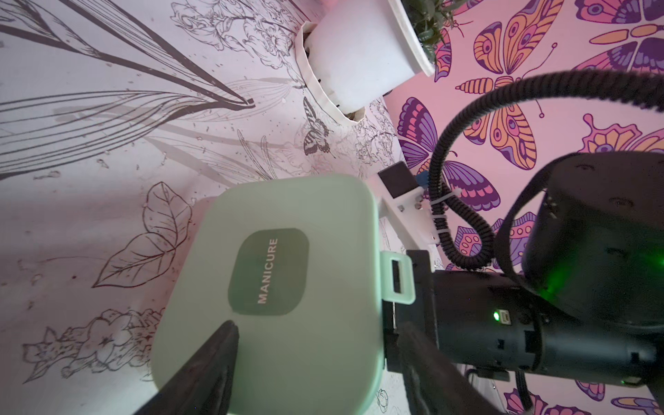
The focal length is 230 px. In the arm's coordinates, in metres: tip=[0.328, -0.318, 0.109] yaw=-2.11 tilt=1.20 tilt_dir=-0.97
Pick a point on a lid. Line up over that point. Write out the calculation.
Lid: pixel (305, 215)
Going straight down, the gripper lands at: (321, 335)
Error right in the image ≈ -0.005 m
Error up in the image ≈ 0.053 m
Image right, in the arm's axes = (cos(yaw), sin(yaw)) = (cos(-2.11), sin(-2.11)) = (-0.513, -0.858)
Image up, in the arm's axes = (-sin(yaw), cos(yaw)) = (0.858, -0.513)
Move = error right * image right + error up * image up = -0.005 * (-0.513, -0.858) + 0.053 * (0.858, -0.513) = (0.048, -0.023) m
New position = tip + move = (0.328, -0.318) + (0.048, -0.023) = (0.376, -0.341) m
Distance to move = sqrt(0.048^2 + (-0.023)^2) = 0.053 m
Lined up to begin with (within 0.02 m)? 0.053 >= 0.02, so no
